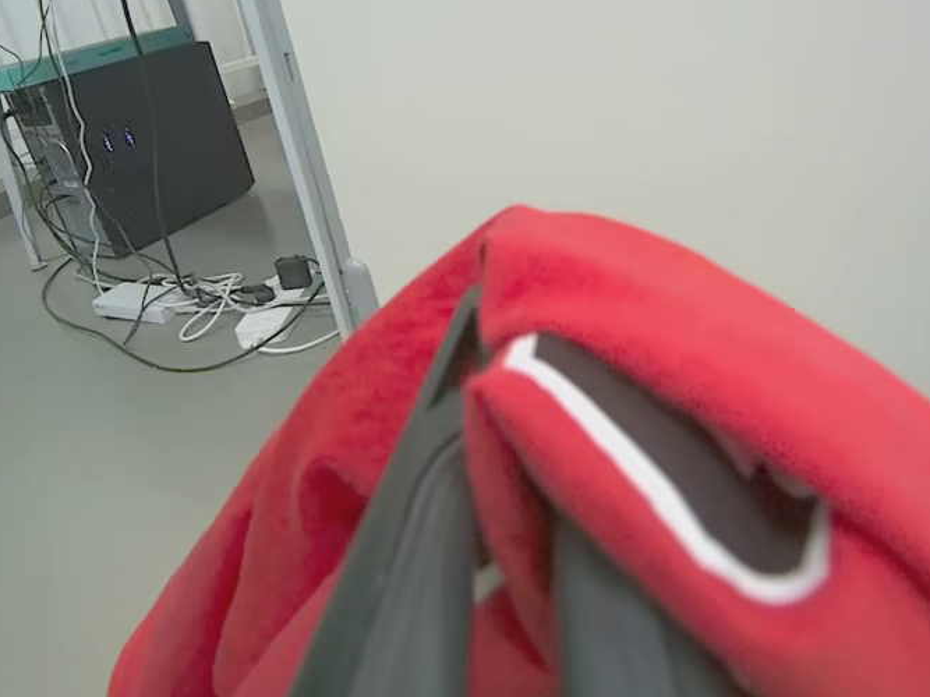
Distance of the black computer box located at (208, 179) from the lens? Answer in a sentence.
The camera is separated from the black computer box located at (208, 179) by 2.087 metres.
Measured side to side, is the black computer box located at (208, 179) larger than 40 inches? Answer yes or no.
No.
